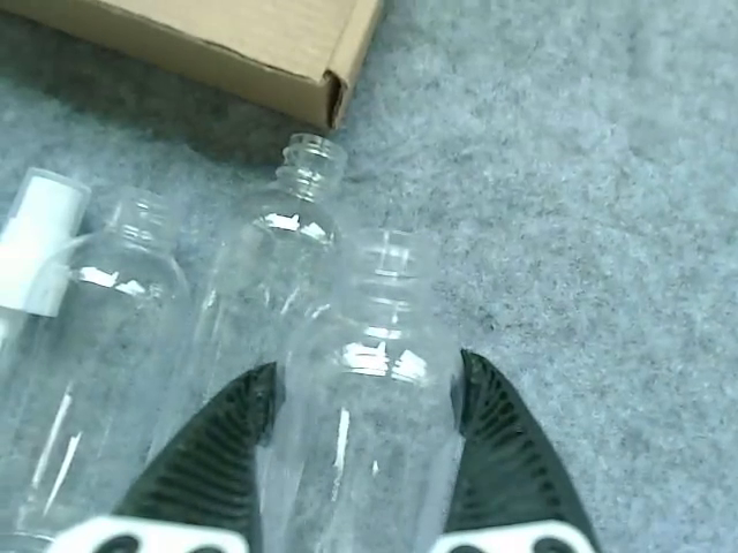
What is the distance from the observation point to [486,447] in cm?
9.5

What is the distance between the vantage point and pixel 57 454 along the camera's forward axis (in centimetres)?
16.1

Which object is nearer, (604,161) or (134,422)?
(134,422)

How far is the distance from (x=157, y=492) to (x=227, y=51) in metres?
0.113

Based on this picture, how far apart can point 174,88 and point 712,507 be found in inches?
9.19

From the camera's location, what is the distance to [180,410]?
16.5 cm

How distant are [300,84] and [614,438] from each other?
15.4 cm

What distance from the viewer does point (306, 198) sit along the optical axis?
0.566ft

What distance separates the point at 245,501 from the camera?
0.086 meters

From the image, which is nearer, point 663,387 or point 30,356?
point 30,356

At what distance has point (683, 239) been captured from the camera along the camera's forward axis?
18.7cm

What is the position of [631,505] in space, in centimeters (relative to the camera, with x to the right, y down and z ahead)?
(8.6, 7.8, 17.9)

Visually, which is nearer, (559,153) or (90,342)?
(90,342)

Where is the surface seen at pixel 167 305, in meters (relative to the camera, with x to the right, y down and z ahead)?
(-0.068, 0.009, 0.167)

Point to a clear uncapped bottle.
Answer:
[375,300]

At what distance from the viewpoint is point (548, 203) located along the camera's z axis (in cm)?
18.2

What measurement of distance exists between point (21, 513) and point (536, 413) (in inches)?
6.56

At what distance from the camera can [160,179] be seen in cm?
16.9
